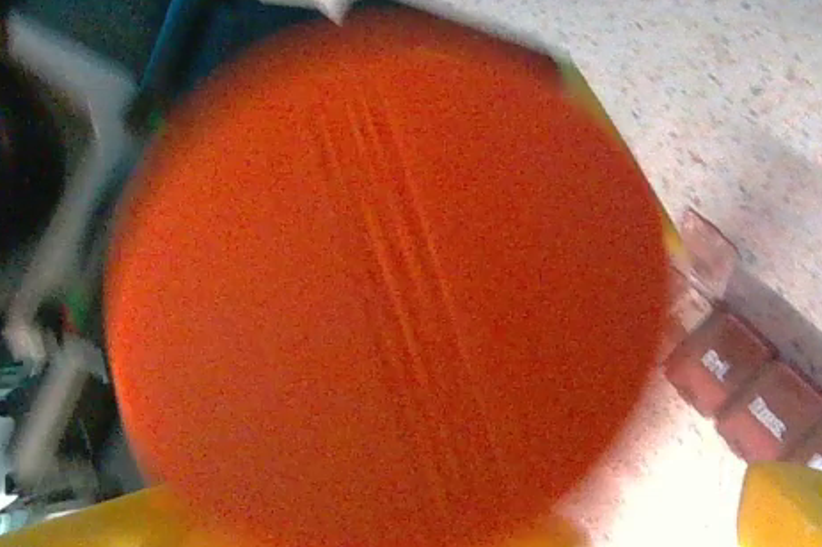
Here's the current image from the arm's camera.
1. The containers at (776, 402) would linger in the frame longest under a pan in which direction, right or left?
right
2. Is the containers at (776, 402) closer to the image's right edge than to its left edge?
yes
